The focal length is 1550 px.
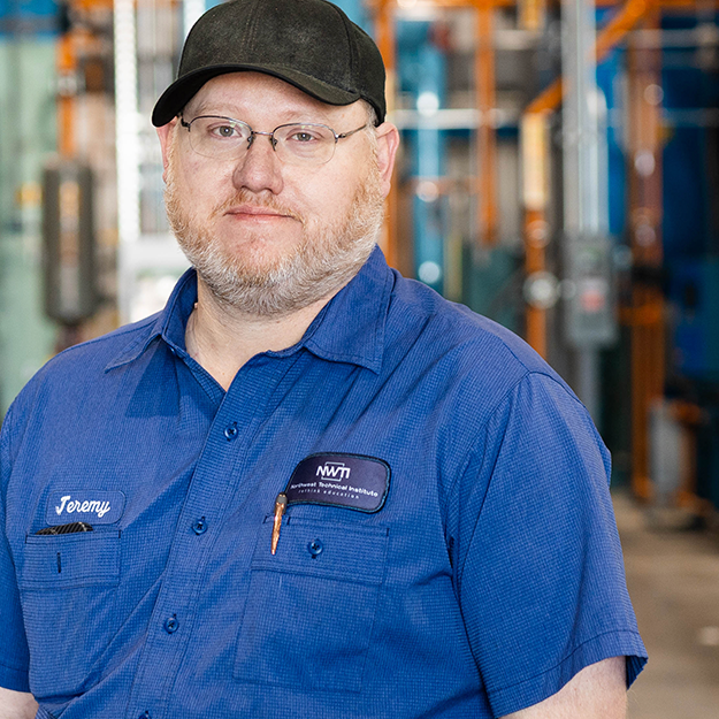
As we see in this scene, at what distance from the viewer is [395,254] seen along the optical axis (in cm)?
1142

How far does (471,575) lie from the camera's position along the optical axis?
1579 mm

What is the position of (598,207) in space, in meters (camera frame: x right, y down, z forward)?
(1.66, -1.06, 10.95)

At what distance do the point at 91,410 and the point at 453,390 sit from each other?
0.44 meters

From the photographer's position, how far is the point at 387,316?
175cm

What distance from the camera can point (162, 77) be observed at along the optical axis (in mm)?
8594

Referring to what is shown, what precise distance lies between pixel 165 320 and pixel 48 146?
8573 mm

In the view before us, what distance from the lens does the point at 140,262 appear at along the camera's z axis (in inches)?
270

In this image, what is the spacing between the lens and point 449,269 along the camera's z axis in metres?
11.6

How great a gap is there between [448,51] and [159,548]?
1109 cm

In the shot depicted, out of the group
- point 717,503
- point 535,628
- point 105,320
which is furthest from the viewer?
point 105,320

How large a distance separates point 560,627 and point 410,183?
9.94 m

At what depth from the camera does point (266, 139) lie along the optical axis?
1.72 metres

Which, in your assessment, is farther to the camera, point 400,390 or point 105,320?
point 105,320

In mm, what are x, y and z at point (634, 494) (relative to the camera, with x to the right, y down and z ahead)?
(2058, 1012, 11831)

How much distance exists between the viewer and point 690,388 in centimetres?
1051

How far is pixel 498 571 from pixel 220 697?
310 mm

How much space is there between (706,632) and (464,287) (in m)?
4.77

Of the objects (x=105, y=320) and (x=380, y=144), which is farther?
(x=105, y=320)

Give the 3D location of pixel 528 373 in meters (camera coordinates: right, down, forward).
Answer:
(0.18, 0.01, 1.64)

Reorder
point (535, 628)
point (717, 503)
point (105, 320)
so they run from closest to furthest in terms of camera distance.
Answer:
point (535, 628) → point (717, 503) → point (105, 320)

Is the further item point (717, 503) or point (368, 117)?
point (717, 503)

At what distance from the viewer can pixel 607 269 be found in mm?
8256
